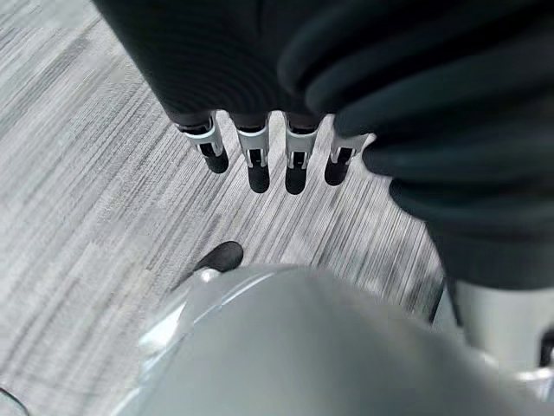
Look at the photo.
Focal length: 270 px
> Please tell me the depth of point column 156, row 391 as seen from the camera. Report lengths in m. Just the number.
0.151
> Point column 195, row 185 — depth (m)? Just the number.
0.549
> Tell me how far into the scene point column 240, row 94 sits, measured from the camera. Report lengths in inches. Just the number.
3.0
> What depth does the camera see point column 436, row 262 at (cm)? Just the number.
66.9
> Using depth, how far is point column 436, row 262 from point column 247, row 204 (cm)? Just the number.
48.6
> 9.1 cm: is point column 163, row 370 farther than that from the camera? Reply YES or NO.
YES
